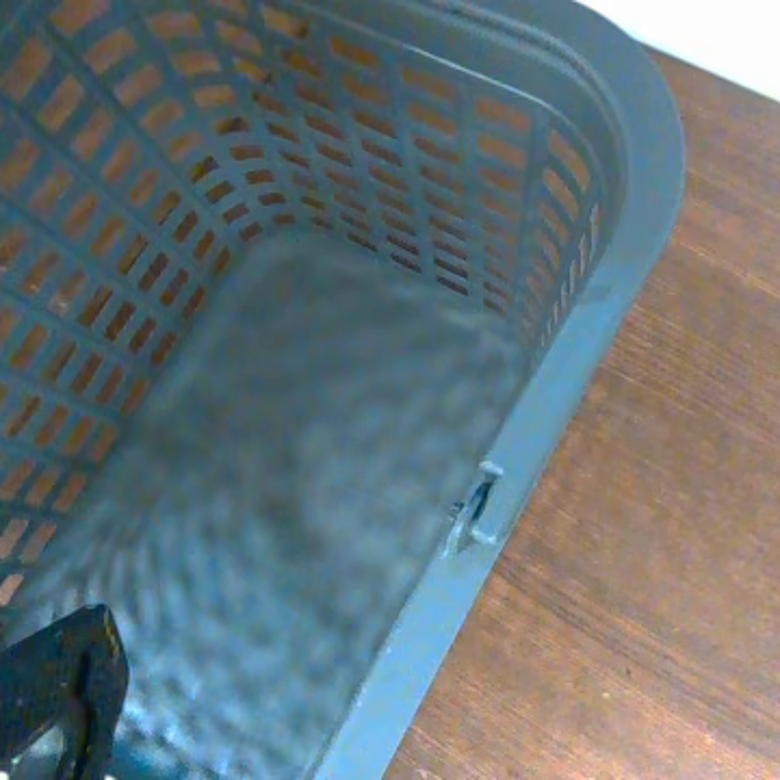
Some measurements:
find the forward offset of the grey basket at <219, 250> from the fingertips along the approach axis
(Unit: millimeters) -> 403 mm
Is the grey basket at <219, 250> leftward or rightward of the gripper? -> left
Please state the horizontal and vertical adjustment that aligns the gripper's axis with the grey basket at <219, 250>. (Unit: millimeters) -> left: 175 mm, then down: 52 mm
